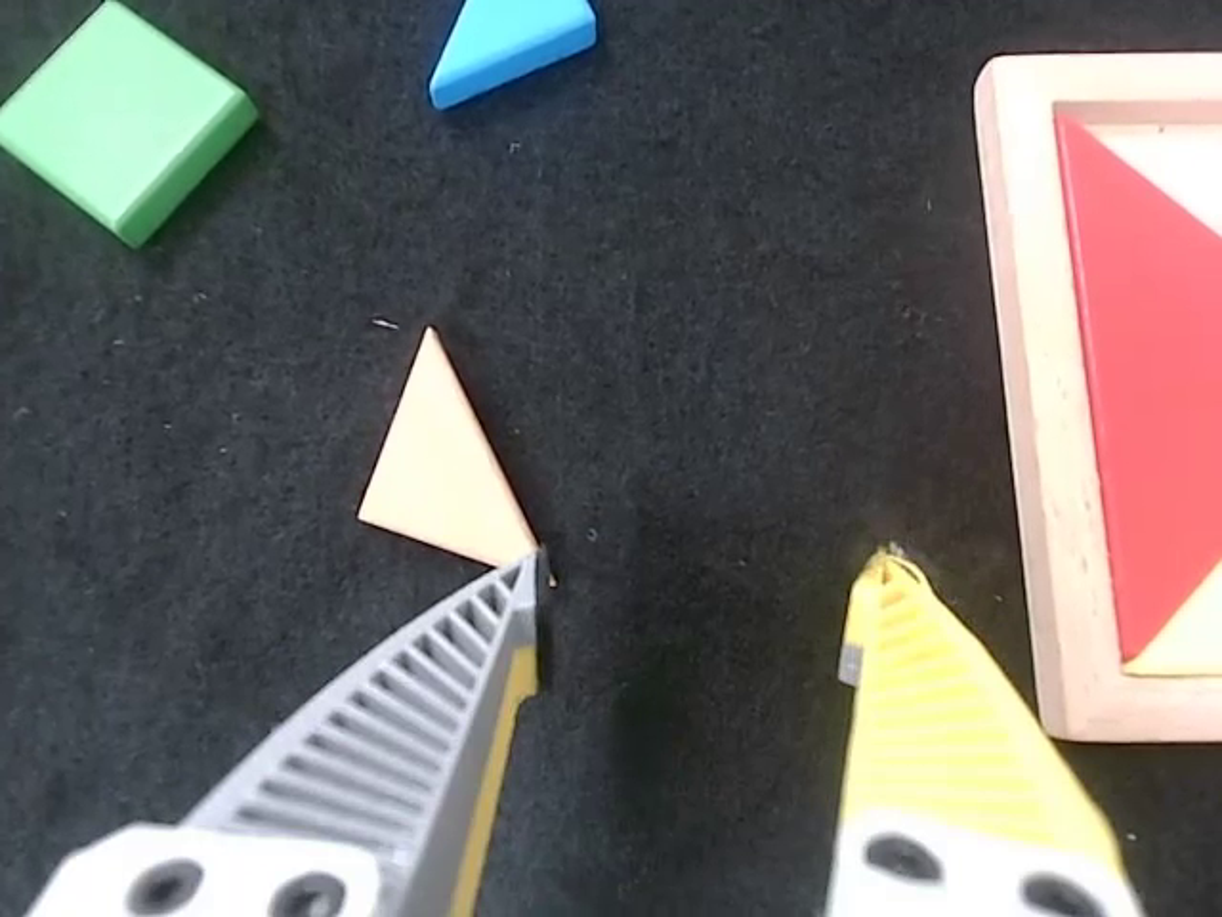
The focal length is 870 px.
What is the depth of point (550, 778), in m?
0.141
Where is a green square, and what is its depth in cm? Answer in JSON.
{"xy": [125, 119], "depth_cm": 15.7}
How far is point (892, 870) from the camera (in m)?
0.073
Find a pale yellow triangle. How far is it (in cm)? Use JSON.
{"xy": [440, 491], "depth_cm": 14.3}
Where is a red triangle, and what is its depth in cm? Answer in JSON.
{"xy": [1148, 258], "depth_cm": 15.0}
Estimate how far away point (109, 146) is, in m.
0.156
